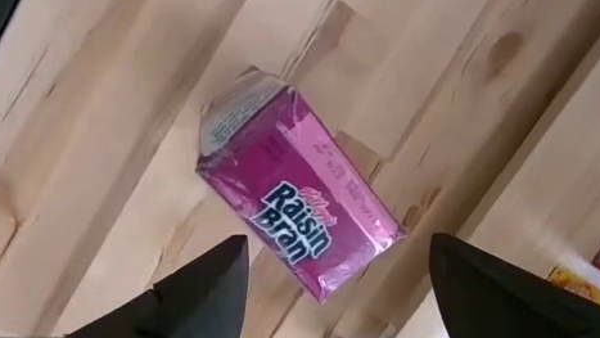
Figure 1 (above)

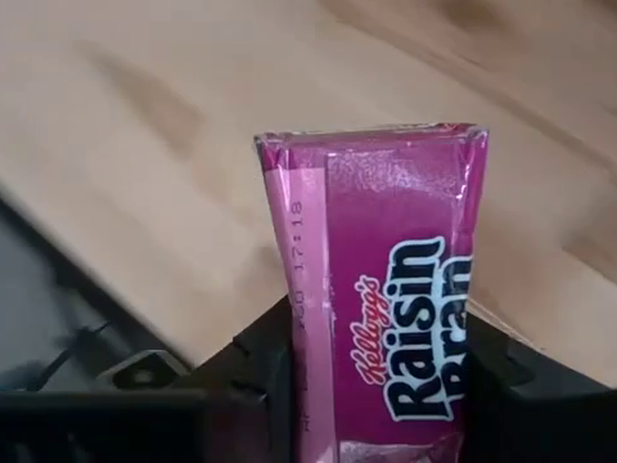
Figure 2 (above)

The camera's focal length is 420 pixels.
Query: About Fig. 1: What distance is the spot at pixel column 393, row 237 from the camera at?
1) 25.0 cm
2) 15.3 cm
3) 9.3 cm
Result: 2) 15.3 cm
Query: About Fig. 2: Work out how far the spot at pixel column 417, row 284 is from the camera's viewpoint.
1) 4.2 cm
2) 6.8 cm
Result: 2) 6.8 cm
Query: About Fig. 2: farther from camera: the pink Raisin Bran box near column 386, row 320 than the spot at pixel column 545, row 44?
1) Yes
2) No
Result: 2) No
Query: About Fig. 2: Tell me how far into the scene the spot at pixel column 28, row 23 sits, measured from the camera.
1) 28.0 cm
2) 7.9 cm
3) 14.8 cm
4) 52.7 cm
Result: 1) 28.0 cm
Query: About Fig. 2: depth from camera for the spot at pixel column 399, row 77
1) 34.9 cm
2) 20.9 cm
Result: 2) 20.9 cm
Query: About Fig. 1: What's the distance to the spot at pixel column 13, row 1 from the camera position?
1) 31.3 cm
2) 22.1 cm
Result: 2) 22.1 cm
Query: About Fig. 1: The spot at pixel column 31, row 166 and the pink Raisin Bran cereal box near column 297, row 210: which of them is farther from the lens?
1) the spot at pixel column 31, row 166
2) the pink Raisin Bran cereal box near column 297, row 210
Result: 1) the spot at pixel column 31, row 166
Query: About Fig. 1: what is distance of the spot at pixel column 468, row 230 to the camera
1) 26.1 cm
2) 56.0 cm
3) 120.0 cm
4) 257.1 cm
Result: 1) 26.1 cm
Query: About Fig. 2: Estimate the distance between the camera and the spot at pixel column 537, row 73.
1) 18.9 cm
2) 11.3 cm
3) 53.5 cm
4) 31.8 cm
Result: 1) 18.9 cm
